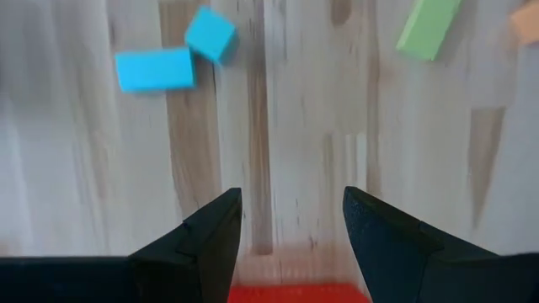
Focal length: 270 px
Query: Looking through the gripper camera, what's the vertical distance between the gripper's aim line and the green block seen at (429, 28)?
A: 77 mm down
B: 77 mm up
Result: B
Query: The green block seen at (429, 28) — left of the gripper or not?
A: Yes
B: No
Result: B
Query: How much farther forward along the gripper's axis is the green block seen at (429, 28) than the fingertips?
A: 278 mm
B: 533 mm
C: 145 mm
Result: C
